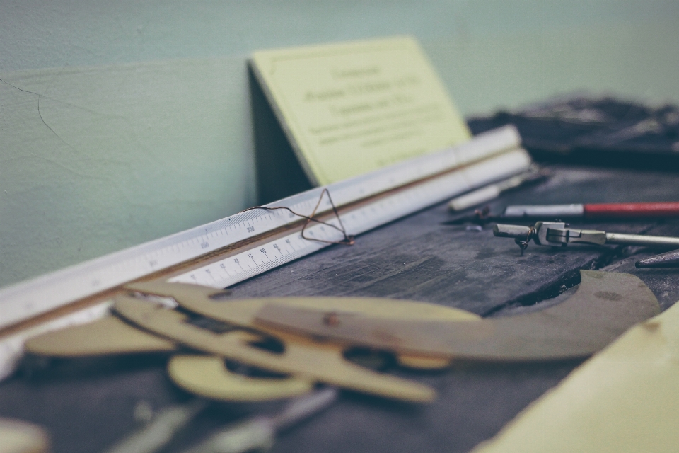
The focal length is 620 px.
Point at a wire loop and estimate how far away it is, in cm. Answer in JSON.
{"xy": [310, 219], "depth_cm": 24.7}
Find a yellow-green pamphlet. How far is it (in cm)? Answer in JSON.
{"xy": [358, 105], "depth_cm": 32.4}
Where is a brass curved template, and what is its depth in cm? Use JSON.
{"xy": [495, 335], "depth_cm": 17.6}
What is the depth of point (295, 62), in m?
0.31
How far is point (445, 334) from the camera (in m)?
0.17
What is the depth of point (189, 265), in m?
0.21
